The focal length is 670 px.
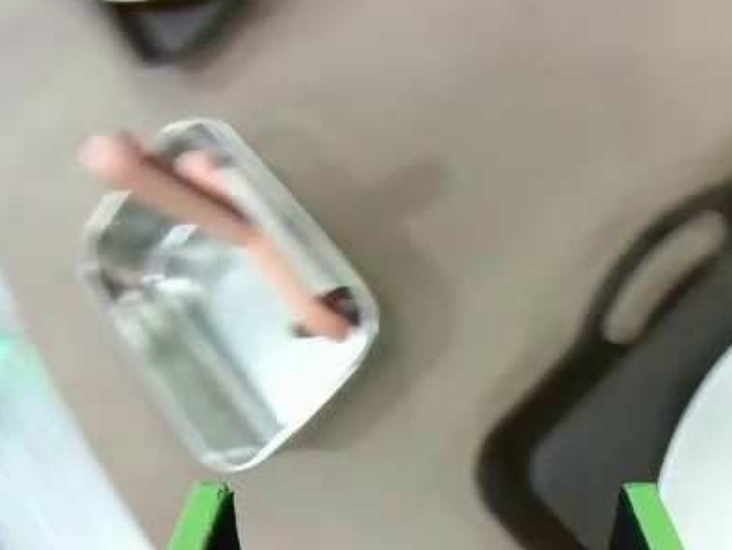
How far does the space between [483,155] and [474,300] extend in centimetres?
8.2

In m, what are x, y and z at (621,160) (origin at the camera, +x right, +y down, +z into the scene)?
(0.134, -0.063, 0.337)

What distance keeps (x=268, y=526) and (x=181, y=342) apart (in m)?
0.13

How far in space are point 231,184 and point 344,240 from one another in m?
0.07

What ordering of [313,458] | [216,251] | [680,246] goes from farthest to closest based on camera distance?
[216,251]
[313,458]
[680,246]

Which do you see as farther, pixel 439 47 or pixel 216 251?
pixel 216 251

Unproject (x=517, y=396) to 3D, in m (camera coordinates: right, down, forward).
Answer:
(0.078, 0.063, 0.338)

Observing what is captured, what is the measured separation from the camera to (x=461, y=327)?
35.7 centimetres

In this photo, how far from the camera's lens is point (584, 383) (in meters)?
0.33

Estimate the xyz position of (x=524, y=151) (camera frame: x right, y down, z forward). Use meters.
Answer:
(0.086, -0.069, 0.359)

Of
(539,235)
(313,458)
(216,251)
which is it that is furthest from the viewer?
(216,251)

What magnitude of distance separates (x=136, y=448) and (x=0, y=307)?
16.23 inches

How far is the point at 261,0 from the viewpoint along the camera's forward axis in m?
0.45

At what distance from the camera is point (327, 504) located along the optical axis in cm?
37.1

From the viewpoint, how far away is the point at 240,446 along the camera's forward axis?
37.2cm

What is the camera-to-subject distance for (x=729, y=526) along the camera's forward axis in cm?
27.2

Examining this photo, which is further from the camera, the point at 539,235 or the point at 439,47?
the point at 439,47

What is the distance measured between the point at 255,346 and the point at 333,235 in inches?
3.26

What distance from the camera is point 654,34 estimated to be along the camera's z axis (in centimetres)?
34.0

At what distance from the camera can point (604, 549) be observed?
1.003ft

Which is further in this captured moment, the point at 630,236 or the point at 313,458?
the point at 313,458

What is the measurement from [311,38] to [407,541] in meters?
0.32

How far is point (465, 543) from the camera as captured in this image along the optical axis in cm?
33.6
